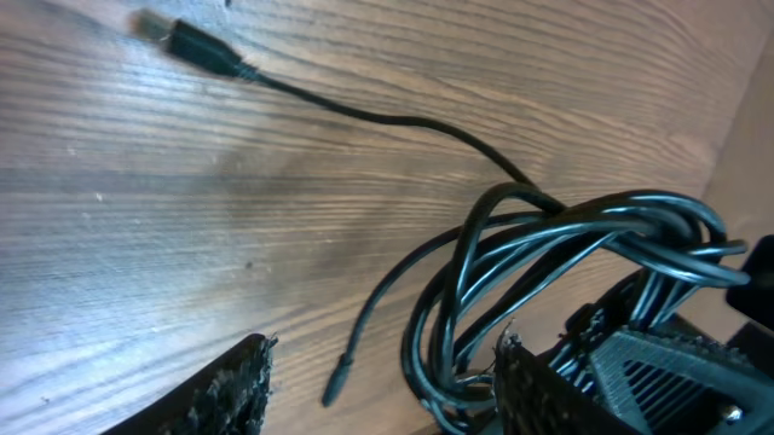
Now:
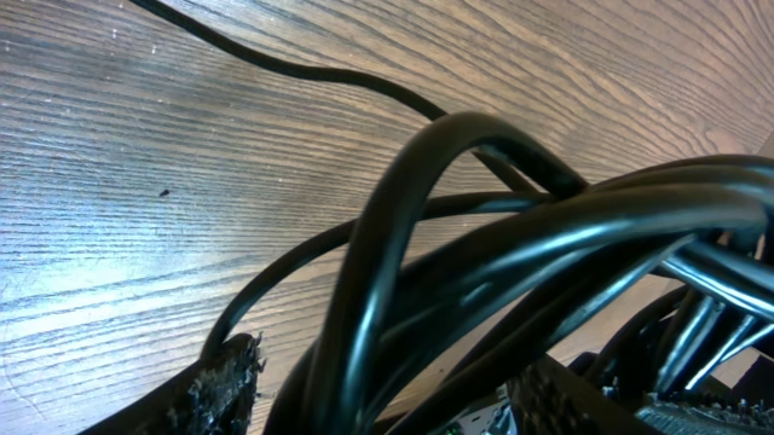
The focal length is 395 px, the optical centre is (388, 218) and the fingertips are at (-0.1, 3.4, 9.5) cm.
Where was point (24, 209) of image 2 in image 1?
[159, 293]
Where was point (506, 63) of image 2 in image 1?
[487, 120]
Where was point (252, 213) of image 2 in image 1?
[310, 270]
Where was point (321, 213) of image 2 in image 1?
[361, 261]
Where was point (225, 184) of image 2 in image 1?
[290, 251]
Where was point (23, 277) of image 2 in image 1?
[157, 344]
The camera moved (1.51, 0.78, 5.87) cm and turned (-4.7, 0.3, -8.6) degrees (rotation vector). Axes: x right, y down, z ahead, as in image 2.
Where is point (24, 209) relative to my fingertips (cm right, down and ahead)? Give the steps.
In image 1: (159, 293)
Lens distortion: small
With the camera's turn undone = (159, 293) rotated by (4.7, -0.3, 8.6) degrees = (152, 225)
Shift in x = 152 - 24 = 128 px
Pixels from centre = 152 - 388 = -236 px
Depth = (focal length * move right - pixels from centre * move ahead) / shift = (395 * 1.51 - (-236) * 5.87) / 128 = (596.45 - (-1385.32)) / 128 = 1981.77 / 128 = 15.5 cm
Right of the camera: about -14.5 cm
Down from the camera: about -0.3 cm
Offset = (right, down, depth) - fingertips = (-14.5, -0.3, 15.5) - (-0.1, 3.4, 9.5) = (-14.4, -3.7, 6.0) cm
Would the fingertips close on that exact spot? no
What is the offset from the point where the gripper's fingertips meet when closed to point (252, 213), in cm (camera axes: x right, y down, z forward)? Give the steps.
In image 1: (310, 270)
Lens distortion: small
With the camera's turn undone = (310, 270) rotated by (4.7, -0.3, 8.6) degrees = (304, 225)
Shift in x = 304 - 252 = 52 px
Pixels from centre = 304 - 388 = -84 px
Depth = (focal length * move right - pixels from centre * move ahead) / shift = (395 * 1.51 - (-84) * 5.87) / 52 = (596.45 - (-493.08)) / 52 = 1089.53 / 52 = 21.0 cm
Right of the camera = (x - centre x) * depth / focal length = (252 - 388) * 21.0 / 395 = -7.2 cm
Down from the camera = (y - centre y) * depth / focal length = (213 - 218) * 21.0 / 395 = -0.3 cm
Offset = (right, down, depth) - fingertips = (-7.2, -0.3, 21.0) - (-0.1, 3.4, 9.5) = (-7.1, -3.7, 11.5) cm
Would the fingertips close on that exact spot? no
